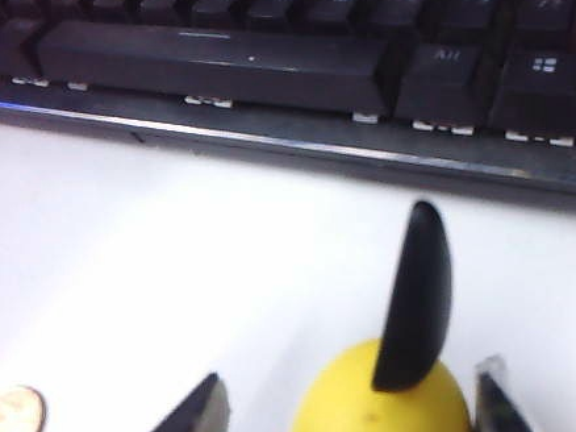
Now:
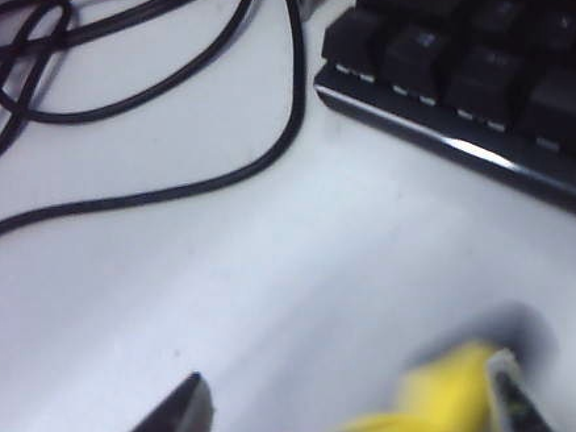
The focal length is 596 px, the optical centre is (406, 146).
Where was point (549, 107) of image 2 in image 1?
[52, 51]
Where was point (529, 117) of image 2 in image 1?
[48, 66]
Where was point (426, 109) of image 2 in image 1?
out of view
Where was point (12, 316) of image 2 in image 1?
out of view
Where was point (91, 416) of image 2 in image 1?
out of view
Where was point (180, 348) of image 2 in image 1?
out of view
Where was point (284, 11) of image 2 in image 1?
out of view
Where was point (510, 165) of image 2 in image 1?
[50, 112]
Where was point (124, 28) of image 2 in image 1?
out of view
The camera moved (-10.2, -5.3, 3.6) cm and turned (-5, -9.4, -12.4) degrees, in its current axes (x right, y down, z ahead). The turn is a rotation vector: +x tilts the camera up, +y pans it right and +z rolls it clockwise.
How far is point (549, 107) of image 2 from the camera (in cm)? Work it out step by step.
In image 1: (52, 51)
Lens distortion: small
With the camera's turn undone = (52, 51) rotated by (5, 9.4, 12.4) degrees = (198, -54)
Disparity in x = 198 - 549 = -351 px
Pixels from centre = 198 - 406 = -208 px
Depth = (focal length * move right - pixels from centre * move ahead) / disparity = (596 * (-10.2) - (-208) * 3.6) / (-351) = (-6079.2 - (-748.8)) / (-351) = -5330.4 / (-351) = 15.2 cm
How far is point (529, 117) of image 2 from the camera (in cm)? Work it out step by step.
In image 1: (48, 66)
Lens distortion: small
With the camera's turn undone = (48, 66) rotated by (5, 9.4, 12.4) degrees = (193, -40)
Disparity in x = 193 - 529 = -336 px
Pixels from centre = 193 - 406 = -213 px
Depth = (focal length * move right - pixels from centre * move ahead) / disparity = (596 * (-10.2) - (-213) * 3.6) / (-336) = (-6079.2 - (-766.8)) / (-336) = -5312.4 / (-336) = 15.8 cm
